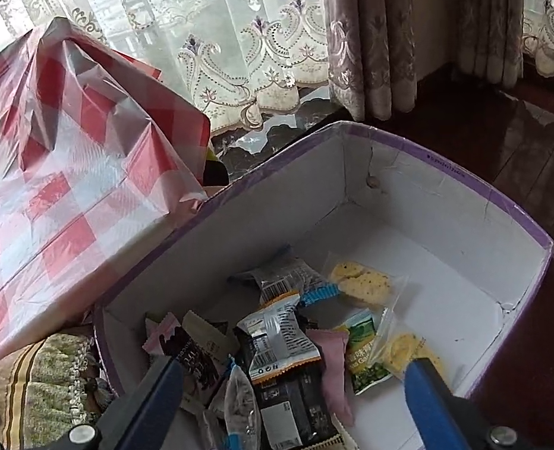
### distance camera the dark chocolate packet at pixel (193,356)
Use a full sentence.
The dark chocolate packet at pixel (193,356) sits 28 cm from the camera.

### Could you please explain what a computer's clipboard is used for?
The clipboard temporarily stores copied or cut data so that it can be pasted elsewhere.

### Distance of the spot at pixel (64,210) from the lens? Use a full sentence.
Measured from the camera, the spot at pixel (64,210) is 33 cm away.

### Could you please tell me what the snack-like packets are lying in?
A large open box

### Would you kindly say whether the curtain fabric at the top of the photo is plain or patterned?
The curtain fabric is patterned, with decorative scalloped designs.

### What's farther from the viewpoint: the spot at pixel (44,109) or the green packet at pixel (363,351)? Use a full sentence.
Between the spot at pixel (44,109) and the green packet at pixel (363,351), the one lying at greater depth is the spot at pixel (44,109).

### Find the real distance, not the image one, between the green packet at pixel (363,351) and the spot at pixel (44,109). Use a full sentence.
The 3D distance between the green packet at pixel (363,351) and the spot at pixel (44,109) comes to 47 cm.

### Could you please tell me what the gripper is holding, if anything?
The gripper doesn't appear to be holding anything; its two dark fingers are apart above the packets.

